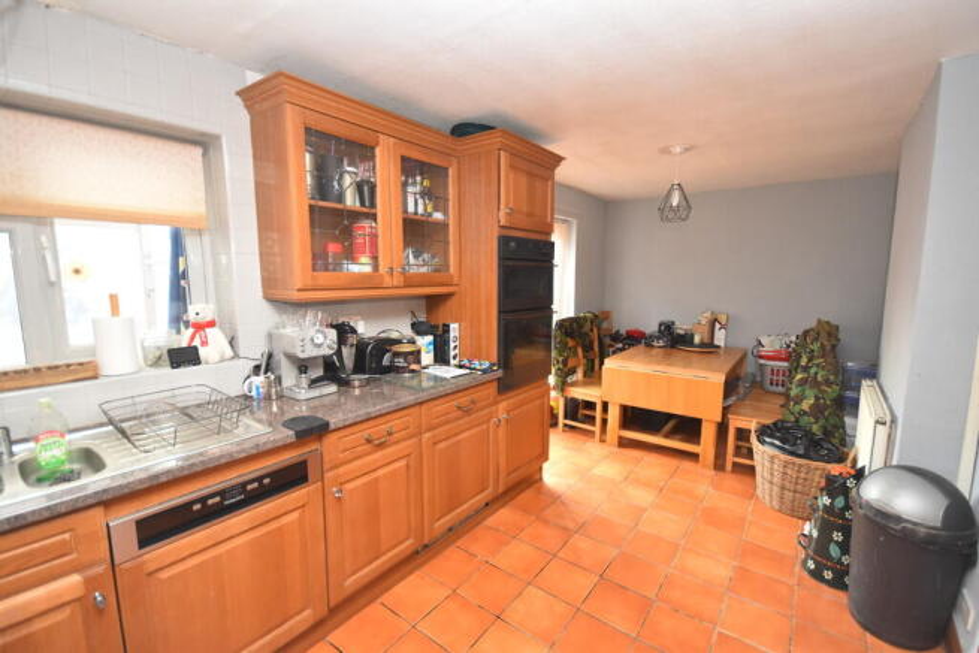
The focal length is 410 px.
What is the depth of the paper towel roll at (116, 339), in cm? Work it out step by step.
Opposite edges: (108, 293), (123, 374)
Physical size: about 32.1 cm
Size in pixels = sqrt((123 - 108)^2 + (374 - 293)^2) = 82 px
Distance = focal length * physical size / size in pixels = 410 * 32.1 / 82 = 160.5 cm
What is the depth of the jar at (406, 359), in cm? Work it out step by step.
Opposite edges: (391, 358), (421, 358)
Physical size: about 17.4 cm
Size in pixels = 421 - 391 = 30 px
Distance = focal length * physical size / size in pixels = 410 * 17.4 / 30 = 237.8 cm
